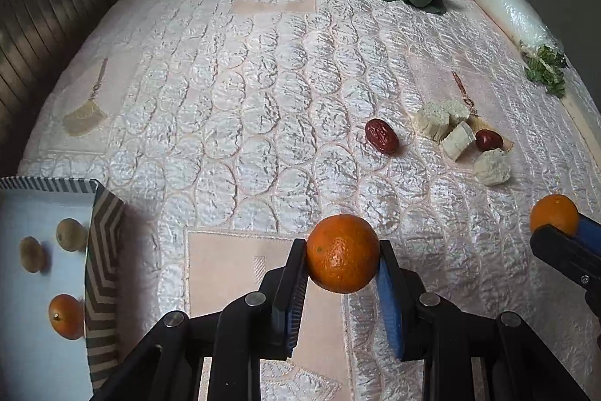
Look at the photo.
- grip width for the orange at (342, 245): 1.2 in
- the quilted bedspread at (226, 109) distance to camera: 7.8 in
